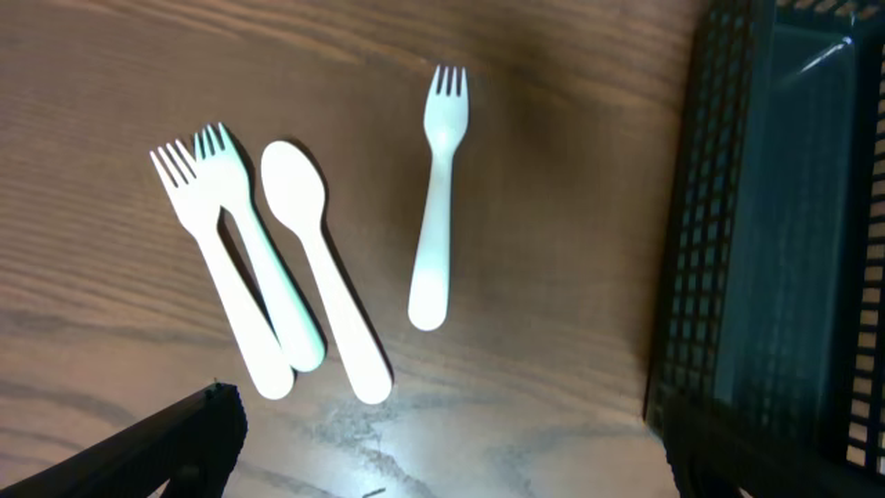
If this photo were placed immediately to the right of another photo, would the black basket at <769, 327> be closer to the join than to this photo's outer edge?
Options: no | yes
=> no
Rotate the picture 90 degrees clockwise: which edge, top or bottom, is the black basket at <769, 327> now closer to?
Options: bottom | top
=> bottom
